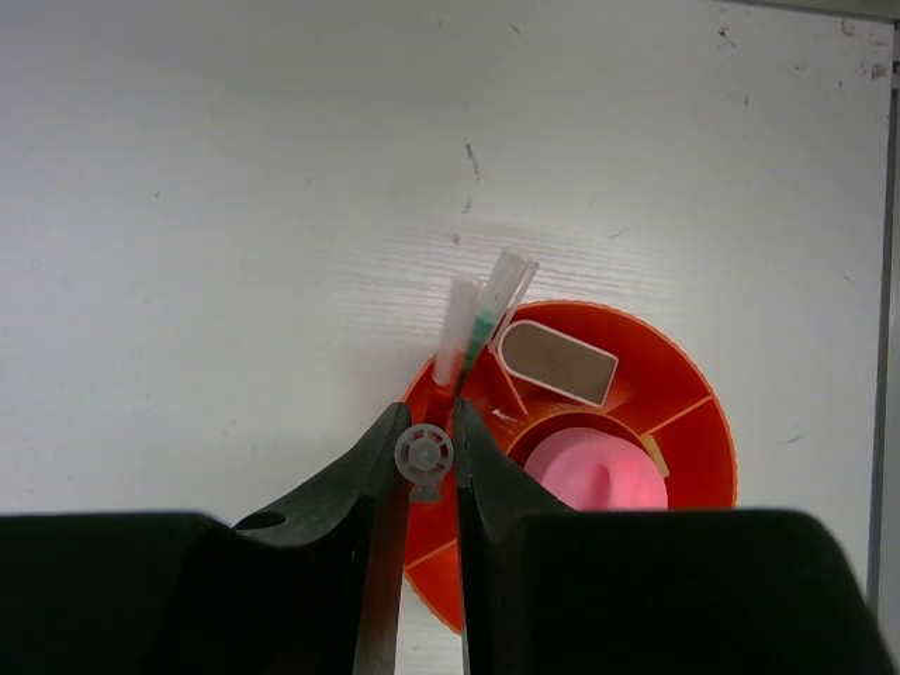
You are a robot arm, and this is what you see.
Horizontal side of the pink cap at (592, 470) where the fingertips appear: left
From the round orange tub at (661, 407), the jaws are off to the left as seen in the photo.
